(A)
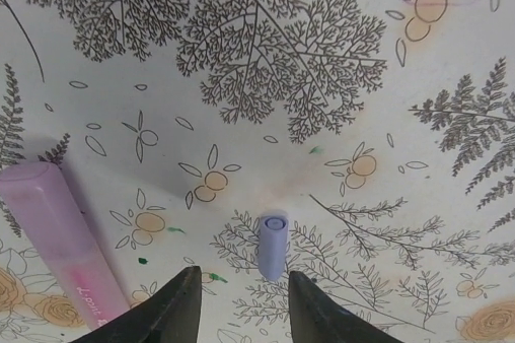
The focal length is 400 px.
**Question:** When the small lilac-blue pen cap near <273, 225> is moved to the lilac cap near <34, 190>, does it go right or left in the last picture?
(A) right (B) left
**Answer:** B

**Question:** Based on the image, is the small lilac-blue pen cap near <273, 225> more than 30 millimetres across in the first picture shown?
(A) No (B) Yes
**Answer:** A

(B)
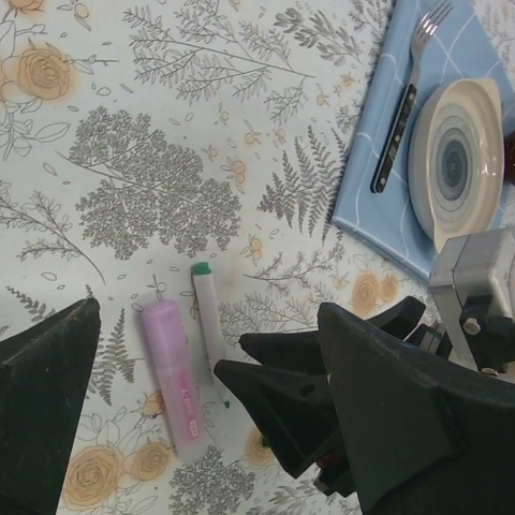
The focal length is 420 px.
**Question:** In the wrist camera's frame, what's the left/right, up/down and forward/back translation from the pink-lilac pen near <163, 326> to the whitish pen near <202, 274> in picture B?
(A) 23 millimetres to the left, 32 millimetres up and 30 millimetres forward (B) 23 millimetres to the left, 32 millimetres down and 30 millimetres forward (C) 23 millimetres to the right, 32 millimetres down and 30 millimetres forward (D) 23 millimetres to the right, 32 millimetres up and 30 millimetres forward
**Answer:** D

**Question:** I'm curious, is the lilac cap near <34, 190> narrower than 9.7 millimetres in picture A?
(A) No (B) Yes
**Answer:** A

